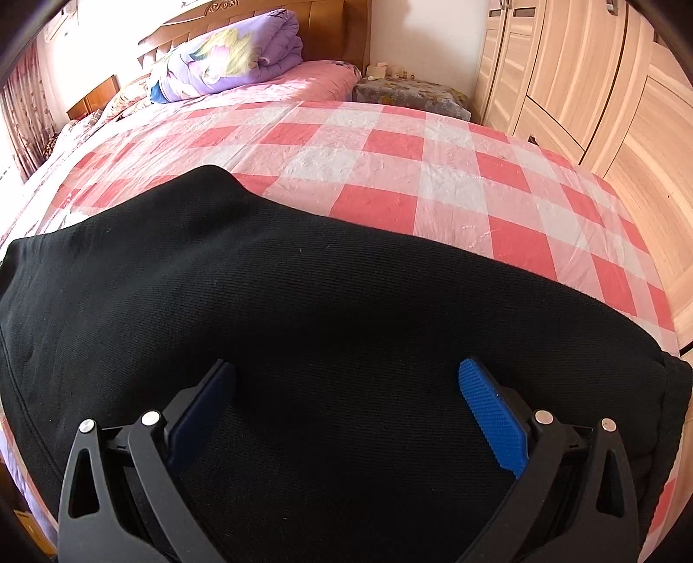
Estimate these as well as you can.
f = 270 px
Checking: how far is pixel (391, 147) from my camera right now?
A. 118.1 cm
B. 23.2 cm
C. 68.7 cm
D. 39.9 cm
B
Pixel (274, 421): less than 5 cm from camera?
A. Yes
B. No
B
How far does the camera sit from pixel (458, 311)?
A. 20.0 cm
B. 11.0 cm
B
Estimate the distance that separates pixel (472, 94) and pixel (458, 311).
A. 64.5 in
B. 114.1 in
A
